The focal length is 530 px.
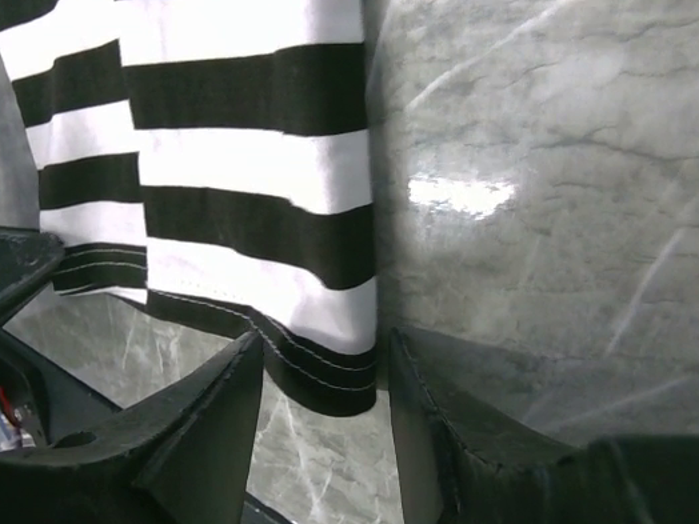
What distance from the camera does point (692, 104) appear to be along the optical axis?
3.61 inches

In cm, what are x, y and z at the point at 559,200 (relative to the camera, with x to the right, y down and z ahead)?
(4.4, -1.3, 11.1)

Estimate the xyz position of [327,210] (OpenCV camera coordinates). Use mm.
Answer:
(-5, -13, 130)

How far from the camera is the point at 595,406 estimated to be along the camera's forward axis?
11.9 cm

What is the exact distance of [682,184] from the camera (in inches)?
3.78

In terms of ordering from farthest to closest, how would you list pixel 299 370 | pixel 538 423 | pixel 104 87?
pixel 104 87
pixel 299 370
pixel 538 423

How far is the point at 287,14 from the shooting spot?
0.120 m

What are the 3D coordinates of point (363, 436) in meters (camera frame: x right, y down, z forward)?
(0.005, 0.058, 0.172)

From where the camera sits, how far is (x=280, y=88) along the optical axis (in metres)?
0.130

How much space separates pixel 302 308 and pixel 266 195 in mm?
35

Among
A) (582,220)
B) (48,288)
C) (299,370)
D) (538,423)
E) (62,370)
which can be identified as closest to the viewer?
(582,220)

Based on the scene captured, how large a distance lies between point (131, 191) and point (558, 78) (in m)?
0.158

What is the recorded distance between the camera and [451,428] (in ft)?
0.264

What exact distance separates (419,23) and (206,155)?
7.8 centimetres

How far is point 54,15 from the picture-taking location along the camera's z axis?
0.642 ft

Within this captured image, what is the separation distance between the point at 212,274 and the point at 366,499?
0.314ft

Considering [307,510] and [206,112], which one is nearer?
[206,112]

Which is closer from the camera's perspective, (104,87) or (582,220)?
(582,220)

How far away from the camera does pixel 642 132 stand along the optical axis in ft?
0.320

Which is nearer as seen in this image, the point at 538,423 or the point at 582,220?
the point at 582,220

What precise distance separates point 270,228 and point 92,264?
0.119 metres

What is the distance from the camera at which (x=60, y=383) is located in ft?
1.136

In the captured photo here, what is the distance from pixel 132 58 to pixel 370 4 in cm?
8.5
